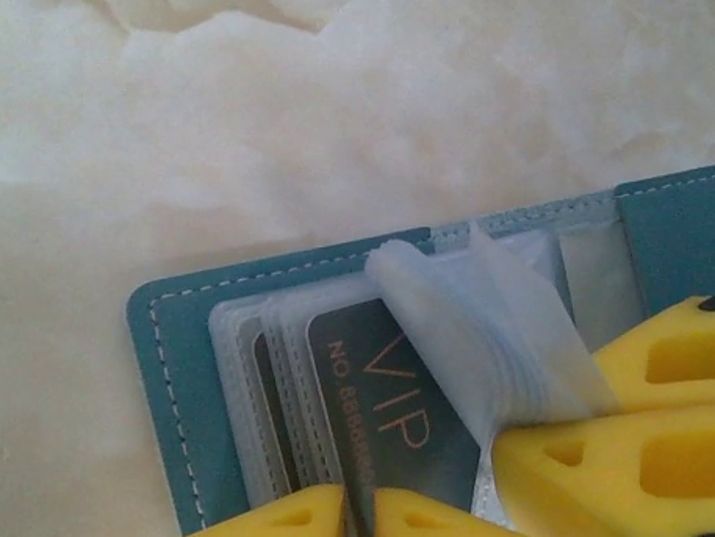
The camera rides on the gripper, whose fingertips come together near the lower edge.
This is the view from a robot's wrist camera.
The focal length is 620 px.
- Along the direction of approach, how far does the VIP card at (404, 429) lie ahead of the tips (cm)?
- 0.8 centimetres.
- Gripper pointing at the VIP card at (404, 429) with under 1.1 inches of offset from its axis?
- Yes.
